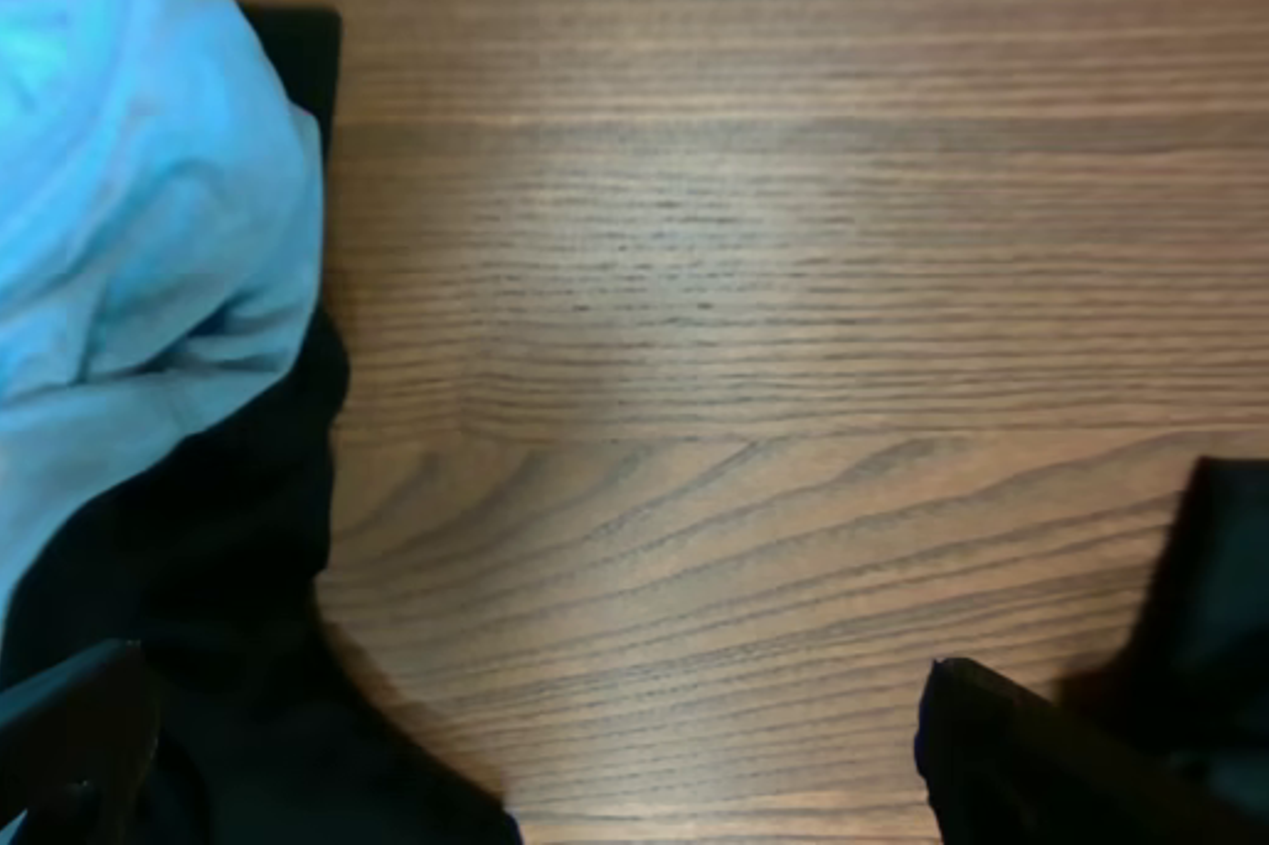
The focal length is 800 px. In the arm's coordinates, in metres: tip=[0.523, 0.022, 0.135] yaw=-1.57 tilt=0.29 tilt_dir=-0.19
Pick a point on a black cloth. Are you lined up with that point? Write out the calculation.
Black cloth: at (1188, 747)
Going straight down, the gripper lands at: (511, 437)
Offset right in the picture ≈ 0.196 m
Offset up in the picture ≈ -0.085 m
Picture right, in the arm's axes = (cos(yaw), sin(yaw)) = (cos(-1.57), sin(-1.57)) = (0.001, -1.000)
Picture up, in the arm's axes = (-sin(yaw), cos(yaw)) = (1.000, 0.001)
Move = offset right · picture right + offset up · picture up = 0.196 · (0.001, -1.000) + (-0.085) · (1.000, 0.001) = (-0.085, -0.196) m
New position = tip + move = (0.523, 0.022) + (-0.085, -0.196) = (0.438, -0.174) m
Distance to move = √((-0.085)² + (-0.196)²) = 0.214 m
Lined up (within 0.02 m)? 0.214 ≥ 0.02, so no
